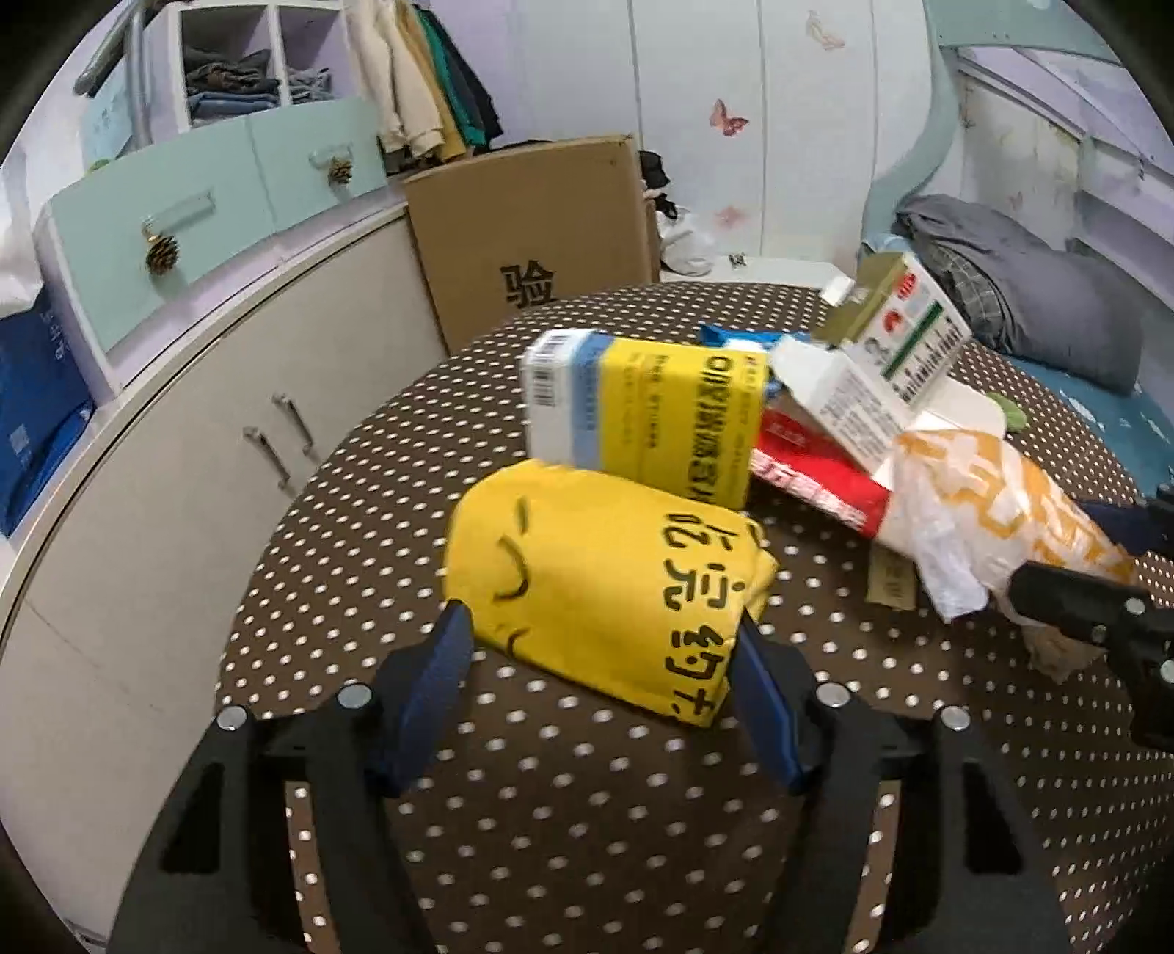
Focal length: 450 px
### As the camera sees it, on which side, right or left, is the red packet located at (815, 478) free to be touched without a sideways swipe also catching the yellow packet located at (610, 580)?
right

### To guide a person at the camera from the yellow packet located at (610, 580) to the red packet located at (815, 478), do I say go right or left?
right

